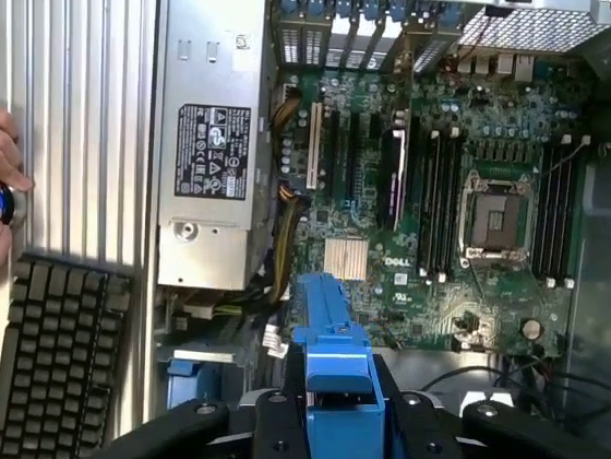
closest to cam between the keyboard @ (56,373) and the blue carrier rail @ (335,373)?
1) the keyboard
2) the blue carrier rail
2) the blue carrier rail

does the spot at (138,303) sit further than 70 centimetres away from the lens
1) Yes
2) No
2) No

